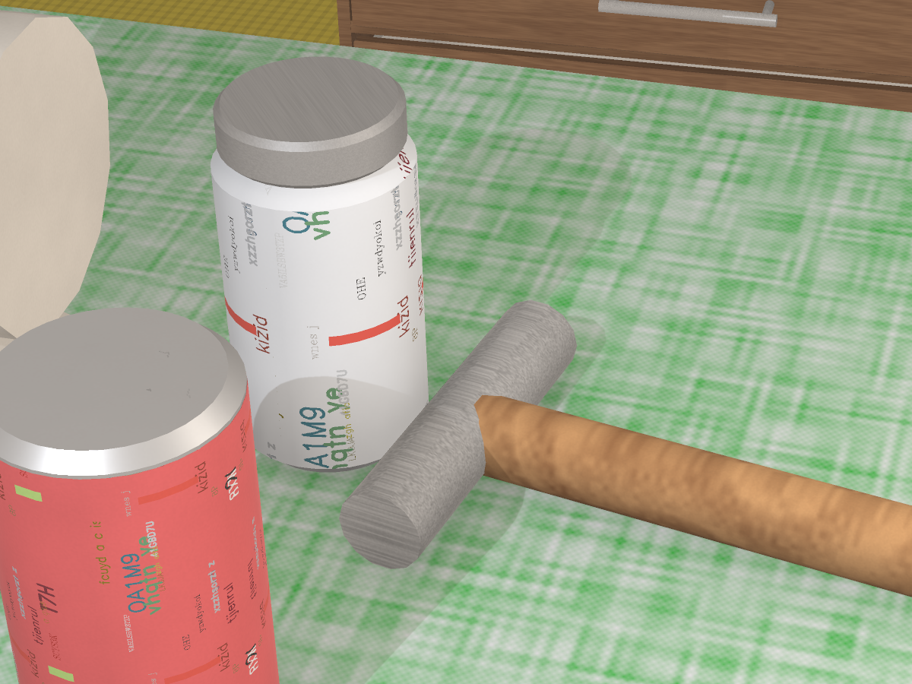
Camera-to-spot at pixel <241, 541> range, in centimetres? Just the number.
52.7
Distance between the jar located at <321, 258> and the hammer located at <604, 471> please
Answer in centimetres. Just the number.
10.4
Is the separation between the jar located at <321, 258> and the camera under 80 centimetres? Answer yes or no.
yes
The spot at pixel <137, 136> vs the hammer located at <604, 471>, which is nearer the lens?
hammer located at <604, 471>
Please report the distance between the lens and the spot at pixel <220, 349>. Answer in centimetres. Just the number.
52.4
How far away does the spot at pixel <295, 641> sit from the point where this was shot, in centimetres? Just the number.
61.9
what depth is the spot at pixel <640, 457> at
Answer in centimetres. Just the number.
64.3
